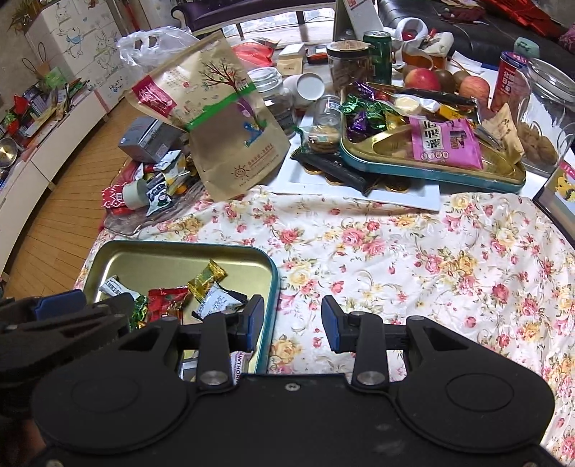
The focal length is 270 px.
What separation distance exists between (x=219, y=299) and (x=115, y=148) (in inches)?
56.95

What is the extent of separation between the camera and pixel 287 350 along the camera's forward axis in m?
0.258

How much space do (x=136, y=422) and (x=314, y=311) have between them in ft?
0.822

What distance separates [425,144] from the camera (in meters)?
0.306

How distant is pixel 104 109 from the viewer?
1.472m

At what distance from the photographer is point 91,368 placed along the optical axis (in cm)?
4.8

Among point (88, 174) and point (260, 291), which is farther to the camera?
point (88, 174)

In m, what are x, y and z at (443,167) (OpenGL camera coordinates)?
(0.185, 0.085, -0.290)

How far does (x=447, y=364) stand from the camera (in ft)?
0.184

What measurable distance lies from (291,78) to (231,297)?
1.154 feet

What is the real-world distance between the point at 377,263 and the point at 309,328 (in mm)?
104

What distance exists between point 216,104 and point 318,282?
0.263 meters

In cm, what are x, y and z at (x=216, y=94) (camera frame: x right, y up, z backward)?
(-10.5, 19.2, -31.8)

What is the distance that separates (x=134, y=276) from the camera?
1.107 ft

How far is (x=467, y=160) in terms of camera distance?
0.292m

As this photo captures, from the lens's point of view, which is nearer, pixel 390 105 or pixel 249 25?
pixel 390 105

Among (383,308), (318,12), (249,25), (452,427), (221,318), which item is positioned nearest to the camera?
(452,427)

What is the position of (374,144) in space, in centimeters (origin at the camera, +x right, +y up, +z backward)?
(9.8, 11.1, -30.5)

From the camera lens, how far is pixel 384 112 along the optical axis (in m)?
0.319

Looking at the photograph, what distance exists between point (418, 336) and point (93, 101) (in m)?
2.201

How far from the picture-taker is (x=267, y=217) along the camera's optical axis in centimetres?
34.3

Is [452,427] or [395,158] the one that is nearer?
[452,427]

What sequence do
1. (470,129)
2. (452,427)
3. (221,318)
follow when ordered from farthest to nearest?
(470,129) > (221,318) > (452,427)
